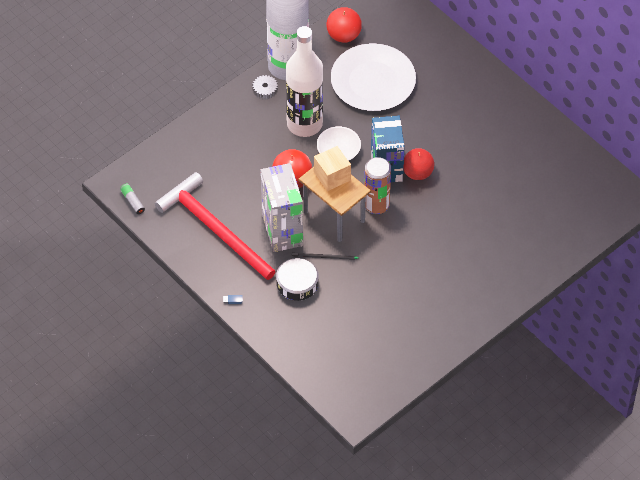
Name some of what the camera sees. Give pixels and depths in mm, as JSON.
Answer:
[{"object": "bowl", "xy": [340, 140], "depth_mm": 5119}, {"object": "plate", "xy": [373, 77], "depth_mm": 5214}]

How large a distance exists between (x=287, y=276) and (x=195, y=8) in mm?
1730

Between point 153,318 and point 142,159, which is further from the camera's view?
point 153,318

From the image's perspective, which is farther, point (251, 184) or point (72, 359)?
point (72, 359)

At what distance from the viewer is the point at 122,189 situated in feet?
16.508

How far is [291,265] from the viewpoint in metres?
4.906

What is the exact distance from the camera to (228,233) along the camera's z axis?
4.961 meters

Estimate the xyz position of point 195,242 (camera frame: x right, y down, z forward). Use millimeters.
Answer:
(-254, 5, 4979)

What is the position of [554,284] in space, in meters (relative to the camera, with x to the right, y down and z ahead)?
(0.473, 0.090, 4.924)

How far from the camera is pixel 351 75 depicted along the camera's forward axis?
5217 mm

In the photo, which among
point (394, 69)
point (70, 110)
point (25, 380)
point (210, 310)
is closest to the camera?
point (210, 310)

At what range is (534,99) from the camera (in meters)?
5.187

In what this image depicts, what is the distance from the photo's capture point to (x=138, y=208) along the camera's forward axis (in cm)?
500.1

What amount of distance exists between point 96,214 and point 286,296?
1300 millimetres

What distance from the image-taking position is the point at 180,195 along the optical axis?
16.456ft

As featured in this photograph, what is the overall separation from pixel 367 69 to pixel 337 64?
0.215 feet

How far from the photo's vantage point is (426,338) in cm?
485.1

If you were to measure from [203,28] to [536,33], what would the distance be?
5.113 feet
